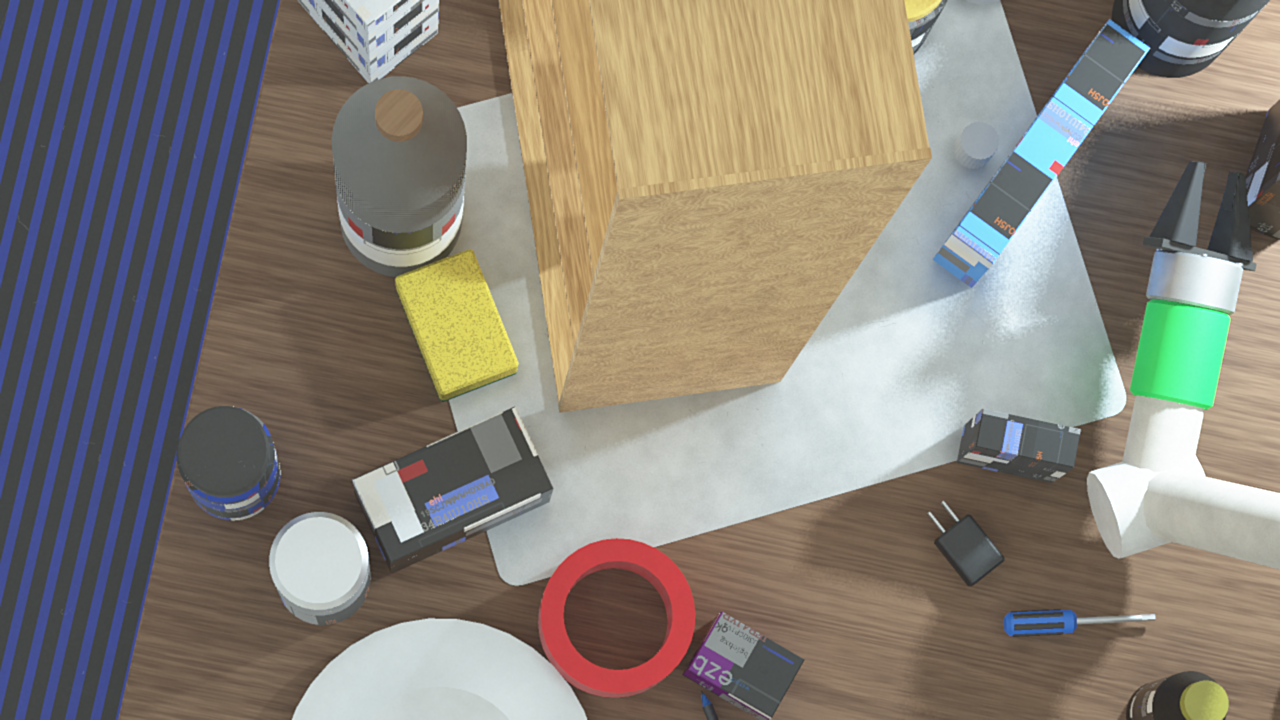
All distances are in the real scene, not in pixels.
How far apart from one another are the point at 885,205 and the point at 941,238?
61.9 centimetres

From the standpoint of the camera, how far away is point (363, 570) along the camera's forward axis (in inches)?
86.14

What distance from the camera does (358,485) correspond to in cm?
224.1

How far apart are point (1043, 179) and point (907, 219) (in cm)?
12.3

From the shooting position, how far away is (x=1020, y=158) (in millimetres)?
2297

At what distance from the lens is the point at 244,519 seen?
230.9 cm

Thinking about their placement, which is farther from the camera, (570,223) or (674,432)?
(674,432)

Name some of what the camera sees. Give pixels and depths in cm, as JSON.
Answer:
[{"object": "can", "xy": [320, 568], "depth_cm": 218.5}, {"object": "box", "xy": [743, 667], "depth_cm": 226.1}]

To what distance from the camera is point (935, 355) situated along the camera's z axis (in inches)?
92.98

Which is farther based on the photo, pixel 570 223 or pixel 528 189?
pixel 528 189

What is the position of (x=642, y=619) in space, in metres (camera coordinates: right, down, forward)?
(0.002, 0.184, 2.316)

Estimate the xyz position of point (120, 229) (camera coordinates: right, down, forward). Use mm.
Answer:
(-523, -131, 3286)

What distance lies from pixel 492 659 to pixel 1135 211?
0.57m

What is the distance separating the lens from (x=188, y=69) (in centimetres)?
331.8

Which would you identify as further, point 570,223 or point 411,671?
point 411,671

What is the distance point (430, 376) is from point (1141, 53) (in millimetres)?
555

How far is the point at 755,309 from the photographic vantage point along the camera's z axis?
6.659 ft

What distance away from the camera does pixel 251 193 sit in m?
2.35
